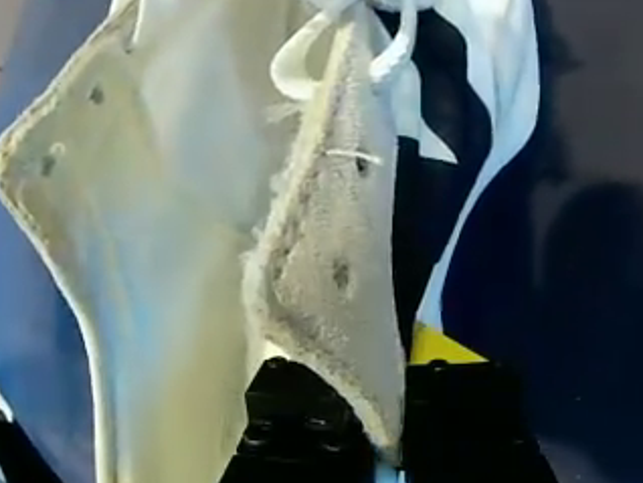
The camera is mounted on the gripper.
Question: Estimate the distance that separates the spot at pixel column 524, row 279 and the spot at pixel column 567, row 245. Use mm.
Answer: 24 mm

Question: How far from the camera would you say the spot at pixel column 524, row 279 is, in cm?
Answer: 17.1 cm

